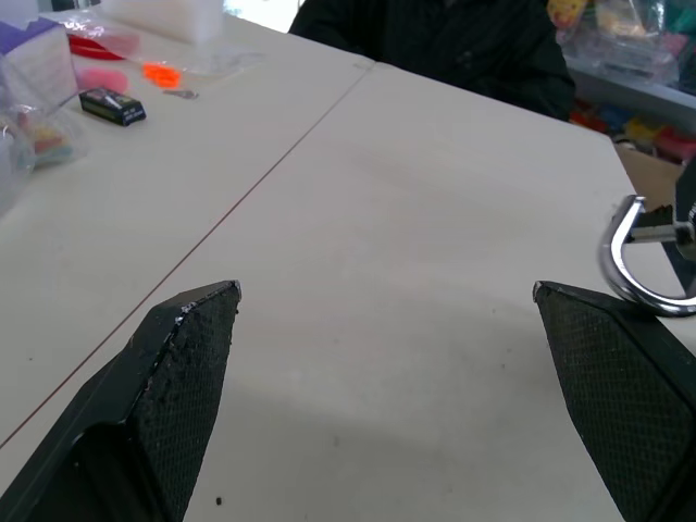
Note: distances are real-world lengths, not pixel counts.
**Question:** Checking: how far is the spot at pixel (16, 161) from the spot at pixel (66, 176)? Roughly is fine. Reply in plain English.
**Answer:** 0.04 meters or so.

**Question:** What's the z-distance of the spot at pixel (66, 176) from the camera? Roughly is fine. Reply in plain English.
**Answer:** Estimated at 0.29 meters.

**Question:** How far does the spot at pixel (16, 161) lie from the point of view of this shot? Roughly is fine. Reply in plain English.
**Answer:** 0.25 meters from the camera.

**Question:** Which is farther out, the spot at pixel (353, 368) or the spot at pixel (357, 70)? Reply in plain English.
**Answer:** The more distant is the spot at pixel (357, 70).

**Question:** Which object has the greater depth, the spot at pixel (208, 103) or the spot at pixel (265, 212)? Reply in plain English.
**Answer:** I'd go with the spot at pixel (208, 103).

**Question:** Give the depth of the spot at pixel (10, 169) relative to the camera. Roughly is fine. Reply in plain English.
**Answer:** About 0.25 meters.

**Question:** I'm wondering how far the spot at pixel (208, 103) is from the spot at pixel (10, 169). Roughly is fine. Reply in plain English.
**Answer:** Just about 0.21 meters.

